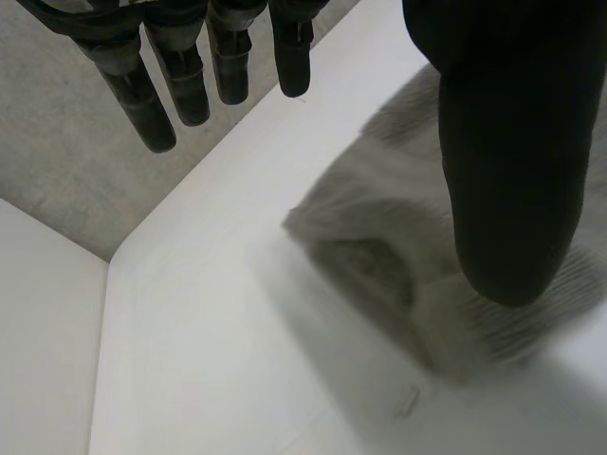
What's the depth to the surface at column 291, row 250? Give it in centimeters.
31.1cm, roughly.
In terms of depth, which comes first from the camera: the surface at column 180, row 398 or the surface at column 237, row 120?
The surface at column 180, row 398 is closer to the camera.
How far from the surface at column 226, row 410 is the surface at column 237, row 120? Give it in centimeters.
Somewhere around 51.7cm.
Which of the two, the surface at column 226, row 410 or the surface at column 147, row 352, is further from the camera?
Probably the surface at column 147, row 352.
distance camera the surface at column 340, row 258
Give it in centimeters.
26.8cm or so.
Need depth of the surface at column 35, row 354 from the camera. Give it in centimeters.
Approximately 36.6cm.
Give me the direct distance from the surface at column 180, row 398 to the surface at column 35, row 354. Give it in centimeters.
My estimate is 19.3cm.
